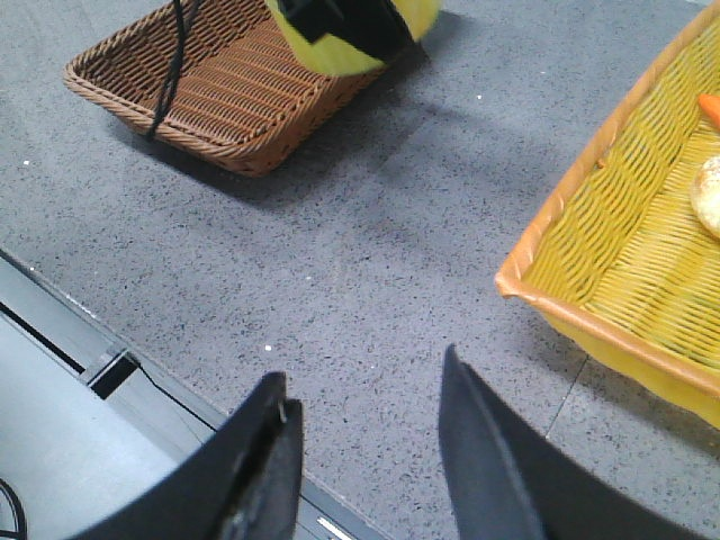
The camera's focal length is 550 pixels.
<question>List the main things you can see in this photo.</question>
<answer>Two baskets, a yellow object held by a dark gripper, a round pale item and an orange item are on or above a speckled grey surface, with dark gripper fingers at the bottom edge.</answer>
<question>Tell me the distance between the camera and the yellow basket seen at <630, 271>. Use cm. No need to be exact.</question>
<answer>37 centimeters.</answer>
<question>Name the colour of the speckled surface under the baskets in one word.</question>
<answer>Grey</answer>
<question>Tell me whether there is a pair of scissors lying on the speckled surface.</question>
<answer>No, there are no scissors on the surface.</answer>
